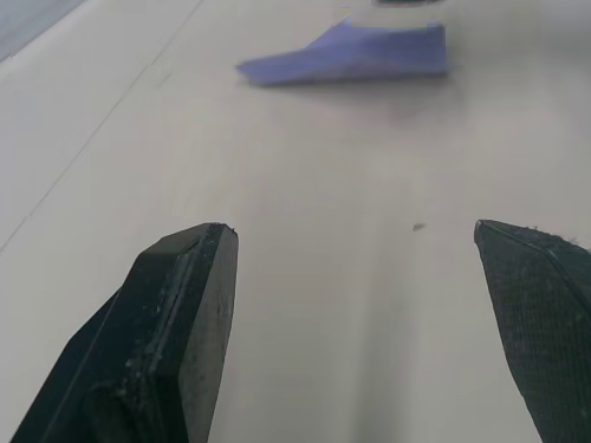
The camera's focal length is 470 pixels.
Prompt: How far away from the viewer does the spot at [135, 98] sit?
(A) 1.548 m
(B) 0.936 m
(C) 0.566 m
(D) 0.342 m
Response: D

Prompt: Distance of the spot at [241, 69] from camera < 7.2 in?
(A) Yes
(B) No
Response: B

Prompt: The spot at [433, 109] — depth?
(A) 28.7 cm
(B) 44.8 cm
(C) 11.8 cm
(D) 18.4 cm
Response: A

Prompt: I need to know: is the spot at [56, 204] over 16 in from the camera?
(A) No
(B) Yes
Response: A

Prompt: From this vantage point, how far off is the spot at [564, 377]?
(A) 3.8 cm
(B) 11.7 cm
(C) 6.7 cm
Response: C

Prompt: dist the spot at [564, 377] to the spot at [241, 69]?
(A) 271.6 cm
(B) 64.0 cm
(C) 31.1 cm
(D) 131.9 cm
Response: C

